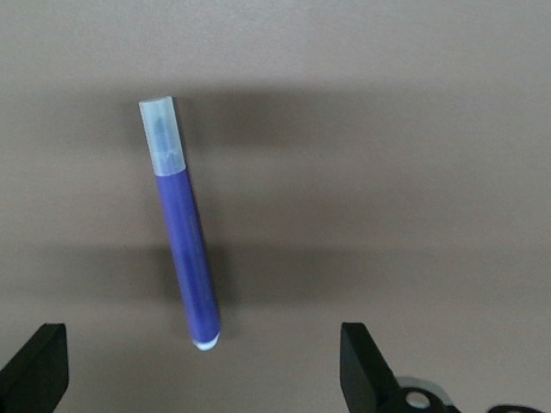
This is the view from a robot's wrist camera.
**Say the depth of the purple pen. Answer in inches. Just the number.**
8.6

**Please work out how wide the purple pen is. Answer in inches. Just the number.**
0.6

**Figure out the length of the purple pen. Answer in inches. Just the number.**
5.1

